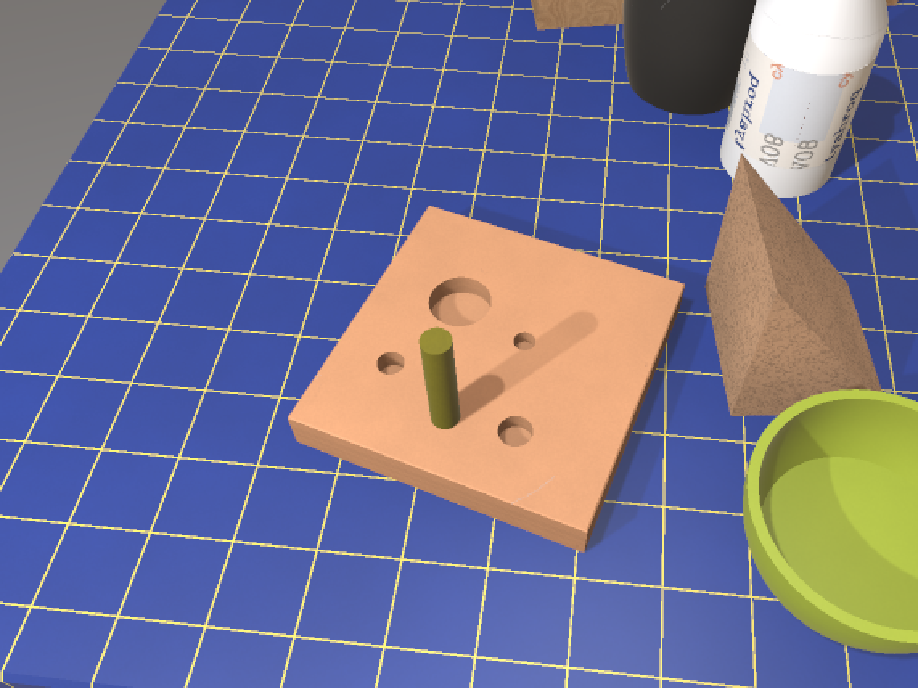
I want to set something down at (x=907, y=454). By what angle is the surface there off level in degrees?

72

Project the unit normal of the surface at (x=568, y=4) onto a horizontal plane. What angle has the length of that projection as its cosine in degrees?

0

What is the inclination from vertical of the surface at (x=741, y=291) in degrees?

0

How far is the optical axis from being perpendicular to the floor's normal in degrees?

54

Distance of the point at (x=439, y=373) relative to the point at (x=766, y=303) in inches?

4

